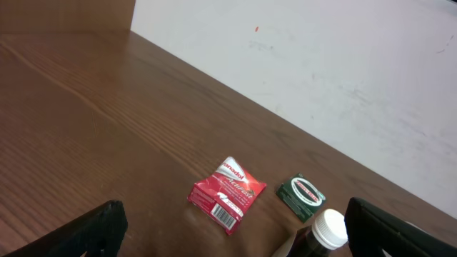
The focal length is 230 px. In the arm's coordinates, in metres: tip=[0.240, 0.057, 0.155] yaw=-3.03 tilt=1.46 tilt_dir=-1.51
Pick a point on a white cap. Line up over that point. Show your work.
White cap: at (329, 227)
Where the gripper would land: below the picture
Offset right in the picture ≈ 0.123 m
Offset up in the picture ≈ 0.062 m
Picture right, in the arm's axes = (cos(yaw), sin(yaw)) = (cos(-3.03), sin(-3.03)) = (-0.994, -0.111)
Picture up, in the arm's axes = (-sin(yaw), cos(yaw)) = (0.111, -0.994)
Move = offset right × picture right + offset up × picture up = 0.123 × (-0.994, -0.111) + 0.062 × (0.111, -0.994) = (-0.115, -0.075) m
Goal = tip + move = (0.240, 0.057) + (-0.115, -0.075) = (0.125, -0.018) m
Distance to move = √((-0.115)² + (-0.075)²) = 0.137 m
Already lined up (within 0.02 m)? 0.137 ≥ 0.02, so no
